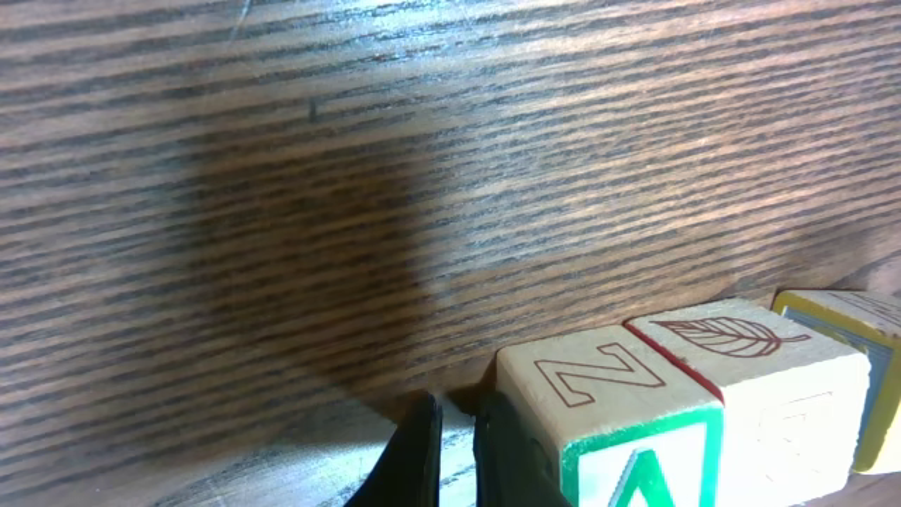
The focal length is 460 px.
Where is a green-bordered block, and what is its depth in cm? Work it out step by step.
Location: (621, 416)
Edge pixels: (523, 416), (721, 416)
Size in pixels = 721 - 523 = 198 px
Actual size ≈ 3.2 cm
Depth = focal length * actual size / size in pixels = 460 * 3.2 / 198 = 7.4 cm
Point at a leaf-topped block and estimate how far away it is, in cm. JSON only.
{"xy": [786, 379], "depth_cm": 7.7}
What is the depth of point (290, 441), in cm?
9.1
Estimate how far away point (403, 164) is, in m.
0.081
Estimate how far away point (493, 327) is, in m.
0.094
